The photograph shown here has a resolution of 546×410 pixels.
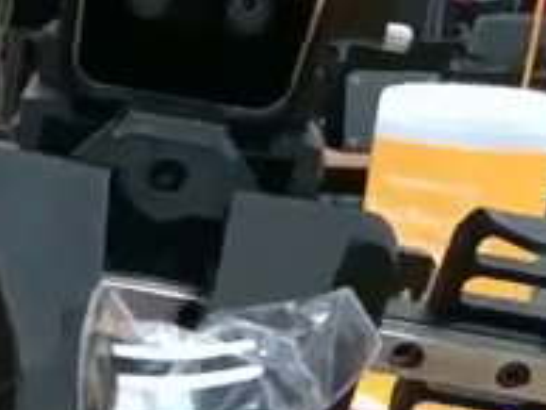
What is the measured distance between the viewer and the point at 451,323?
187 millimetres

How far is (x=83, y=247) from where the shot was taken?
14.7 centimetres

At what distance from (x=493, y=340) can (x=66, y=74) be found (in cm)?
9.7

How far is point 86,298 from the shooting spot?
5.62 inches

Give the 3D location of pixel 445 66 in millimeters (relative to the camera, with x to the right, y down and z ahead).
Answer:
(396, -331, 2430)

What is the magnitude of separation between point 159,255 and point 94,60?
0.041 meters

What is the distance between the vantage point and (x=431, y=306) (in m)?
0.189

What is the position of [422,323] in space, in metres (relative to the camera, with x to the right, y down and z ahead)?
(0.027, 0.023, 0.184)

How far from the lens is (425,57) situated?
7.822 feet

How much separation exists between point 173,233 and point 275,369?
0.311ft

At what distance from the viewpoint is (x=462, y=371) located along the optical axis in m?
0.182

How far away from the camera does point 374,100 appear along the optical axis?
2273mm

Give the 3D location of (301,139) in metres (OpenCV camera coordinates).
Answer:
(0.004, -0.013, 0.192)

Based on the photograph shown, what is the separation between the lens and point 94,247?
0.148 meters

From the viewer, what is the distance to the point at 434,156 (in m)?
0.580
